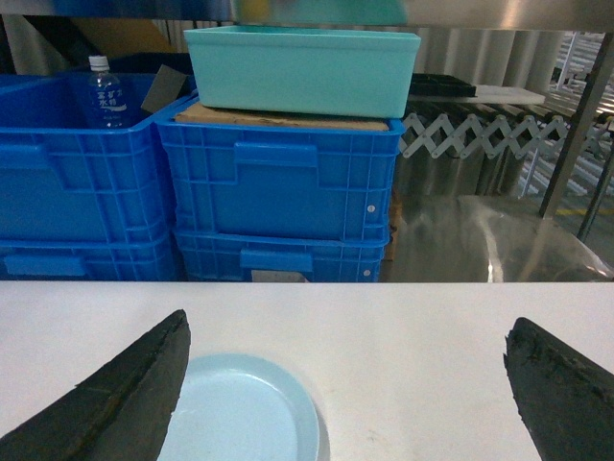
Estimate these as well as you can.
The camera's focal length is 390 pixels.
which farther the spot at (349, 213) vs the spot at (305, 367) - The spot at (349, 213)
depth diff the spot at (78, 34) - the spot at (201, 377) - 78.3 centimetres
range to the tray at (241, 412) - 35.5 centimetres
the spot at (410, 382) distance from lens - 39.8 centimetres
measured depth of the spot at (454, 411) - 37.0 centimetres
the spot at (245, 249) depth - 55.6 centimetres
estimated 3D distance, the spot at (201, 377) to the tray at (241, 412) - 6.0 centimetres
